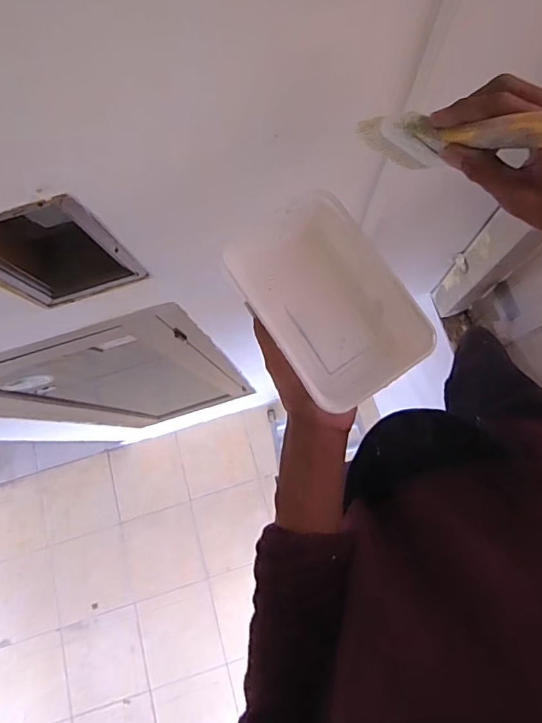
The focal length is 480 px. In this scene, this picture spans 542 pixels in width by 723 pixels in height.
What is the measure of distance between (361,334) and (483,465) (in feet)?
0.675

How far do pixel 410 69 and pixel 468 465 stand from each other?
404mm

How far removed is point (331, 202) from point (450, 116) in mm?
124

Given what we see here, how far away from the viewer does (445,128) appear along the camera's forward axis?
1.024 feet

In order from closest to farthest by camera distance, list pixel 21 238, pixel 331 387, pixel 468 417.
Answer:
pixel 331 387 → pixel 468 417 → pixel 21 238

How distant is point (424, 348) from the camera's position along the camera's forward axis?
387mm

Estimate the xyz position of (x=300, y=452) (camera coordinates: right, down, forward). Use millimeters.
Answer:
(26, 74, 421)

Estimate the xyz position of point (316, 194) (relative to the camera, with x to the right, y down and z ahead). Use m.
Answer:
(0.041, -0.147, 0.405)

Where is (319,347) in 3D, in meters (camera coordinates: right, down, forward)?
(0.044, -0.014, 0.423)

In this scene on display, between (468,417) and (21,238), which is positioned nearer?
(468,417)

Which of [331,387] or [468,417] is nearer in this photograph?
[331,387]

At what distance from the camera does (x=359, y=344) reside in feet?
1.380

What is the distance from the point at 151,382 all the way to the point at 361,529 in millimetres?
1771

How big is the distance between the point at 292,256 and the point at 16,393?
958 millimetres

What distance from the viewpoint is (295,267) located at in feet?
1.416

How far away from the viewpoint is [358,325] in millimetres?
425

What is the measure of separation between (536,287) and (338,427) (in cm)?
76.3

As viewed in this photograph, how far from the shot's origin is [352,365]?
0.417 m

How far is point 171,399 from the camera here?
87.54 inches

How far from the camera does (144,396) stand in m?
2.140

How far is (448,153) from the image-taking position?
31.6 centimetres

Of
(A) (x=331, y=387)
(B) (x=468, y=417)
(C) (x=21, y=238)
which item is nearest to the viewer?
(A) (x=331, y=387)

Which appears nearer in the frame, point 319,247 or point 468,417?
point 319,247
